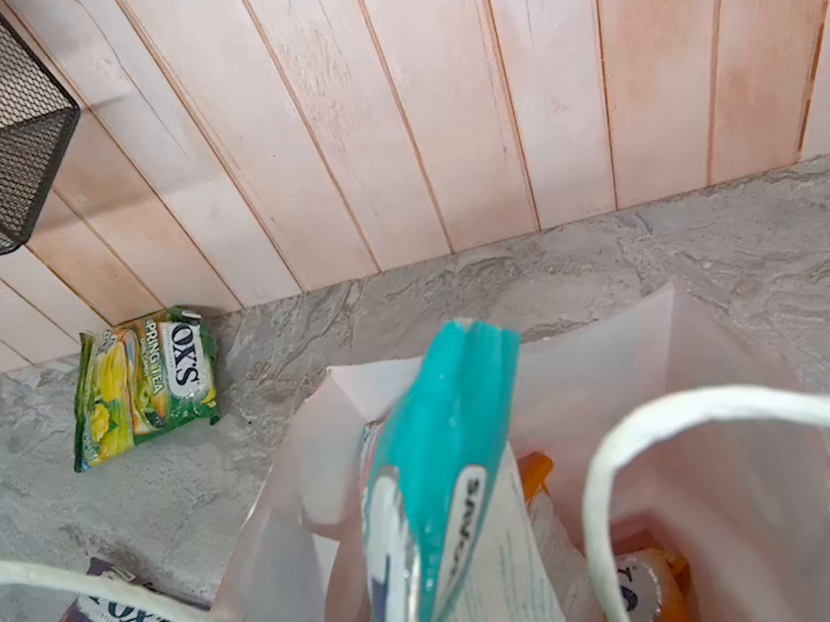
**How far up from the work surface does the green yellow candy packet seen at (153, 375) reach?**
1.8 inches

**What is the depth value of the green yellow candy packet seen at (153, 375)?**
22.2 inches

